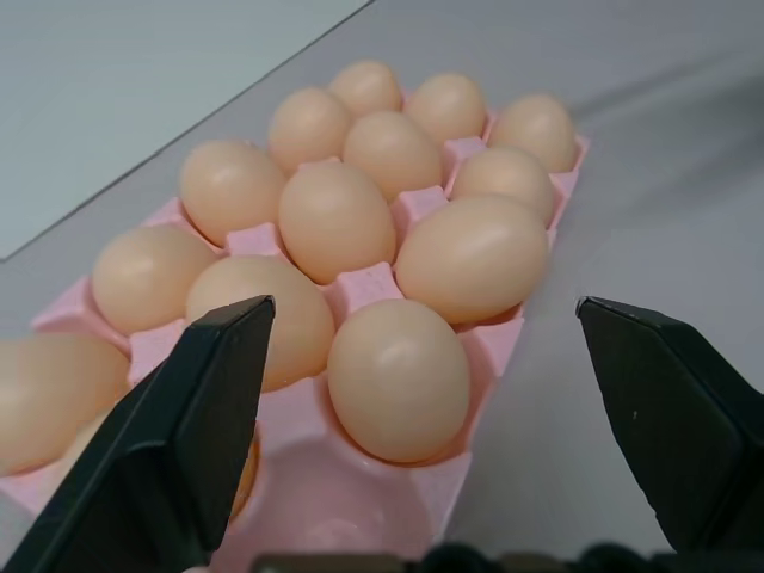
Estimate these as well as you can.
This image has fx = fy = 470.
The z-distance from the camera to the egg is 0.114 m.
Width-wise, the egg comes in at 0.037 m.
